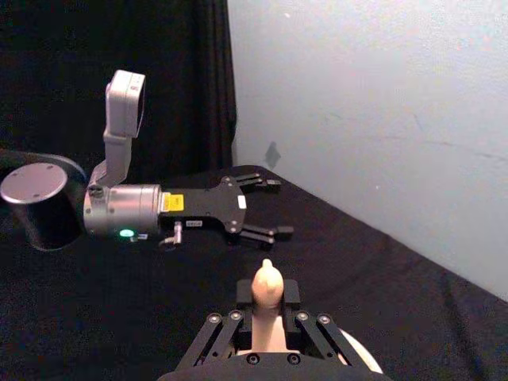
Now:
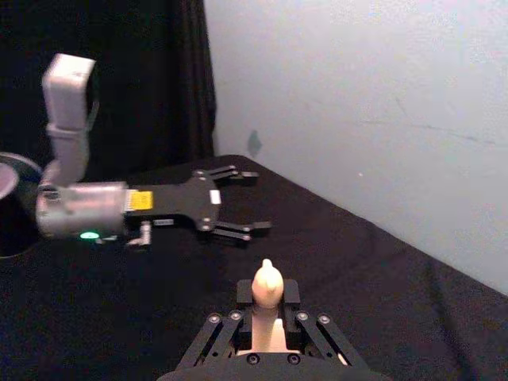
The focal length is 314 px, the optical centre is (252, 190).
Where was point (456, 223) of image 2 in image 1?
[470, 237]
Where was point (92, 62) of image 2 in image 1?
[143, 77]
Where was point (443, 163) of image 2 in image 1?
[458, 178]
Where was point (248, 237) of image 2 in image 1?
[273, 240]
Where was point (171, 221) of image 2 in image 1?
[200, 223]
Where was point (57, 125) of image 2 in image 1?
[110, 131]
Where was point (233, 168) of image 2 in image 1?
[258, 176]
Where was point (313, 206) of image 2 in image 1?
[330, 217]
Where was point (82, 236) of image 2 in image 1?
[120, 233]
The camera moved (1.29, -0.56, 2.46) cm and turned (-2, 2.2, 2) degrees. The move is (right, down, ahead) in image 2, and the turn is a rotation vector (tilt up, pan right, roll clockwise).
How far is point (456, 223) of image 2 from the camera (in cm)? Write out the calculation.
Same point in image 1: (470, 237)
Lens distortion: small
Without the rotation = (470, 237) rotated by (2, -2.2, -2) degrees = (453, 218)
Disparity in y = 218 - 223 = -5 px, too small to triangulate
Estimated depth ≈ 41.5 cm
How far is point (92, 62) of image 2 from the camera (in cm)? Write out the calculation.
Same point in image 1: (143, 77)
Lens distortion: small
Without the rotation = (143, 77) rotated by (2, -2.2, -2) degrees = (124, 67)
Disparity in x = 124 - 92 = 32 px
Pixels from centre = 124 - 252 = -128 px
Depth = (focal length * move right - pixels from centre * move ahead) / disparity = (314 * 1.29 - (-128) * 2.46) / 32 = (405.06 - (-314.88)) / 32 = 719.94 / 32 = 22.5 cm
